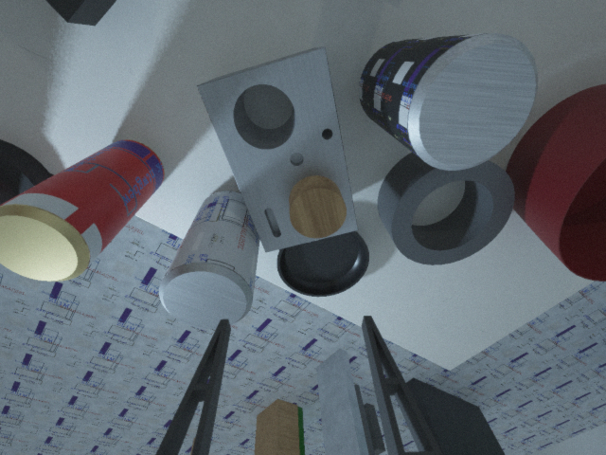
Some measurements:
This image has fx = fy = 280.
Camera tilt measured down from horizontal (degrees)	58°
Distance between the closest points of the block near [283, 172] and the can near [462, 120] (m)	0.028 m
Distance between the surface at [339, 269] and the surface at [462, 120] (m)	0.235 m
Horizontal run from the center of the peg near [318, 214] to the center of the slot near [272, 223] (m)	0.041 m
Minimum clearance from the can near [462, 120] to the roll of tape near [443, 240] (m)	0.032 m
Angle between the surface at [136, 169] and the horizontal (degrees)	90°
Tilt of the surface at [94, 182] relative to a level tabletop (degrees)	90°
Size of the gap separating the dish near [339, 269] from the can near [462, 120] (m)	0.105 m
